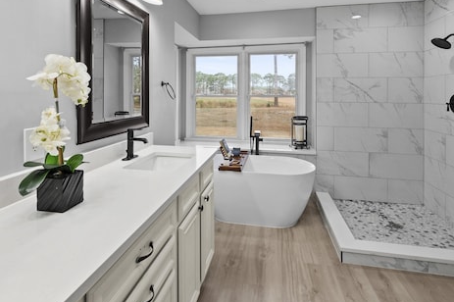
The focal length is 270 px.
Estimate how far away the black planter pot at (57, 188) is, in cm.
91.7
